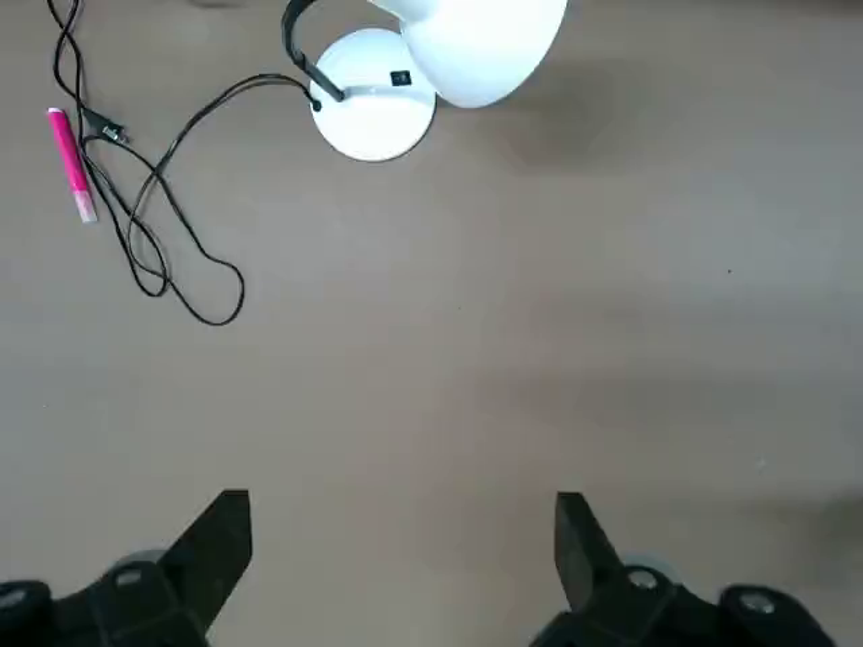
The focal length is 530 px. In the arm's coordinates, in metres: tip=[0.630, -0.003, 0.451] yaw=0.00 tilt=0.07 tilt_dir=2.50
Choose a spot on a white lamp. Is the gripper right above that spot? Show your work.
White lamp: pixel (460, 50)
Where the gripper would land: (455, 341)
Gap right in the image ≈ 0.013 m
Gap up in the image ≈ 0.199 m
Image right, in the arm's axes = (cos(yaw), sin(yaw)) = (cos(0.00), sin(0.00)) = (1.000, 0.000)
Image up, in the arm's axes = (-sin(yaw), cos(yaw)) = (0.000, 1.000)
Move = gap right × image right + gap up × image up = 0.013 × (1.000, 0.000) + 0.199 × (0.000, 1.000) = (0.013, 0.199) m
New position = tip + move = (0.630, -0.003) + (0.013, 0.199) = (0.643, 0.196) m
Distance to move = √(0.013² + 0.199²) = 0.199 m
Lined up (within 0.02 m)? 0.199 ≥ 0.02, so no
